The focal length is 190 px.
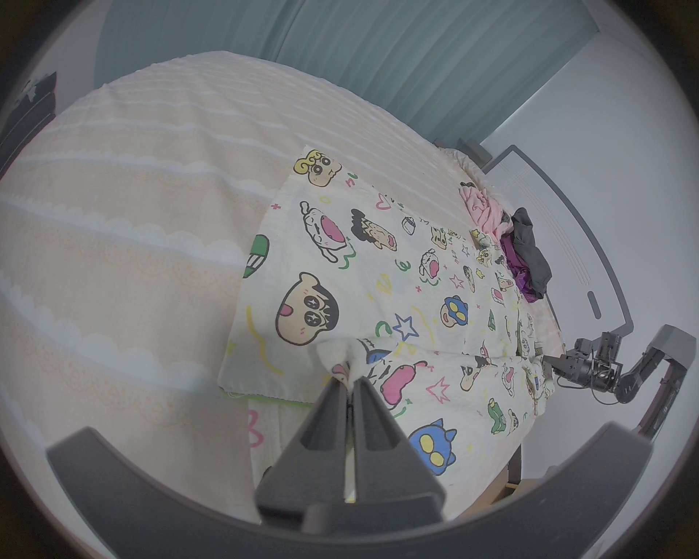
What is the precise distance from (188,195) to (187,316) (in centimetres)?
9.7

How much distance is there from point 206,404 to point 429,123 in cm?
179.8

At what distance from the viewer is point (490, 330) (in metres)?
0.24

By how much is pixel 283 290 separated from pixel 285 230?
2.06 inches

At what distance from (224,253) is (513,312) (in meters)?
0.48

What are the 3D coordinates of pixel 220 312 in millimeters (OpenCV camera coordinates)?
(-73, 19, 95)

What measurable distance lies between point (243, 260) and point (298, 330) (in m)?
0.06

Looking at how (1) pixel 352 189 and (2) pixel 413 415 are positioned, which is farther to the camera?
(1) pixel 352 189

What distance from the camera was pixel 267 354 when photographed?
0.306 feet

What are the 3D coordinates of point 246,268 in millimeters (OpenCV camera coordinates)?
(-64, -7, 111)

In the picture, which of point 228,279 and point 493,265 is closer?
point 228,279

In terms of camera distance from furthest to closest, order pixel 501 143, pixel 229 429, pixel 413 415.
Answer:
pixel 501 143 > pixel 413 415 > pixel 229 429

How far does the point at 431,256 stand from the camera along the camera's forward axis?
23.9cm

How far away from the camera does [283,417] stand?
0.08 m

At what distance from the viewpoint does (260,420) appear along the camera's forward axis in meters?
0.08

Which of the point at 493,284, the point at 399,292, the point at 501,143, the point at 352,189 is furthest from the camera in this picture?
the point at 501,143

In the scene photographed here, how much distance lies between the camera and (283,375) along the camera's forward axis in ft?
0.30

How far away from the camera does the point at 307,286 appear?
4.96 inches

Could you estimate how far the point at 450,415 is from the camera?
0.359ft

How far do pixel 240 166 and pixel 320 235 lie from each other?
0.11 m

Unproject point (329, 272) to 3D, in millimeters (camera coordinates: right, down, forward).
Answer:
(-14, -6, 142)

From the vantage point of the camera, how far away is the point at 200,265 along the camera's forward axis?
0.10 m

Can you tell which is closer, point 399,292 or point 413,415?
point 413,415
